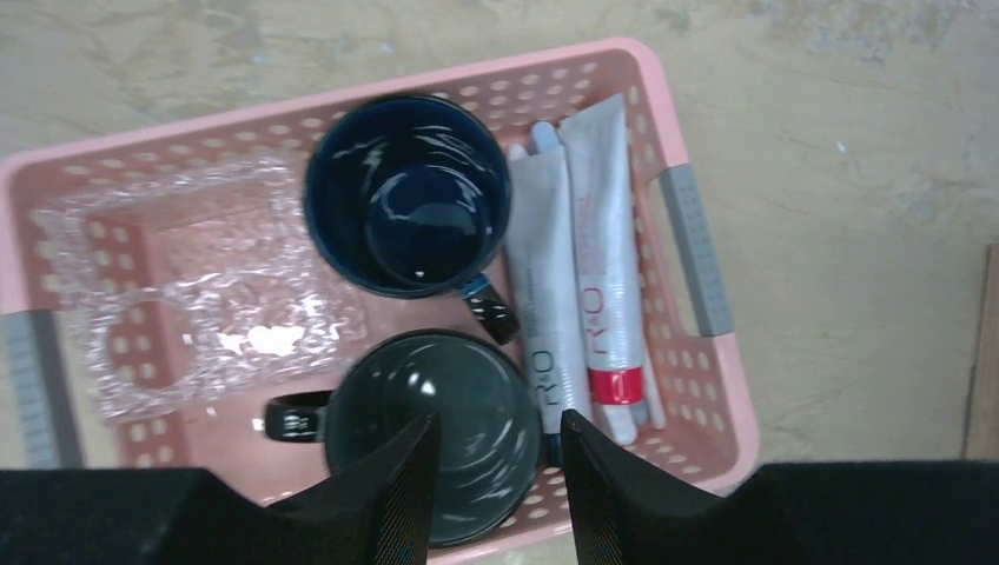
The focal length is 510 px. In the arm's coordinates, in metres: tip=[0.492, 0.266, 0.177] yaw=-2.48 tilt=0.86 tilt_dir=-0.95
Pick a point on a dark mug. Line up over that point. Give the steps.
Dark mug: pixel (435, 371)
Spot straight below the gripper: (493, 396)
Offset right in the picture ≈ -0.024 m
Offset up in the picture ≈ 0.010 m
Picture right, in the arm's axes = (cos(yaw), sin(yaw)) = (cos(-2.48), sin(-2.48)) = (-0.789, -0.614)
Picture up, in the arm's axes = (-sin(yaw), cos(yaw)) = (0.614, -0.789)
Move = offset right × picture right + offset up × picture up = -0.024 × (-0.789, -0.614) + 0.010 × (0.614, -0.789) = (0.025, 0.007) m
Goal = tip + move = (0.492, 0.266) + (0.025, 0.007) = (0.517, 0.273) m
Distance to move = √(0.025² + 0.007²) = 0.026 m
Lined up to begin with (within 0.02 m)? 0.026 ≥ 0.02, so no
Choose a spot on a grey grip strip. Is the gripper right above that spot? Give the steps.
Grey grip strip: pixel (677, 183)
Spot straight below the gripper: (493, 396)
Offset right in the picture ≈ 0.084 m
Offset up in the picture ≈ 0.093 m
Picture right, in the arm's axes = (cos(yaw), sin(yaw)) = (cos(-2.48), sin(-2.48)) = (-0.789, -0.614)
Picture up, in the arm's axes = (-sin(yaw), cos(yaw)) = (0.614, -0.789)
Move = offset right × picture right + offset up × picture up = 0.084 × (-0.789, -0.614) + 0.093 × (0.614, -0.789) = (-0.009, -0.125) m
Goal = tip + move = (0.492, 0.266) + (-0.009, -0.125) = (0.483, 0.141) m
Distance to move = √((-0.009)² + (-0.125)²) = 0.125 m
Lined up (within 0.02 m)? 0.125 ≥ 0.02, so no
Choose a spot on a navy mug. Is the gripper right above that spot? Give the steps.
Navy mug: pixel (407, 175)
Spot straight below the gripper: (493, 396)
Offset right in the picture ≈ -0.044 m
Offset up in the picture ≈ 0.110 m
Picture right, in the arm's axes = (cos(yaw), sin(yaw)) = (cos(-2.48), sin(-2.48)) = (-0.789, -0.614)
Picture up, in the arm's axes = (-sin(yaw), cos(yaw)) = (0.614, -0.789)
Move = offset right × picture right + offset up × picture up = -0.044 × (-0.789, -0.614) + 0.110 × (0.614, -0.789) = (0.102, -0.060) m
Goal = tip + move = (0.492, 0.266) + (0.102, -0.060) = (0.594, 0.206) m
Distance to move = √(0.102² + (-0.060)²) = 0.118 m
Lined up (within 0.02 m)? 0.118 ≥ 0.02, so no
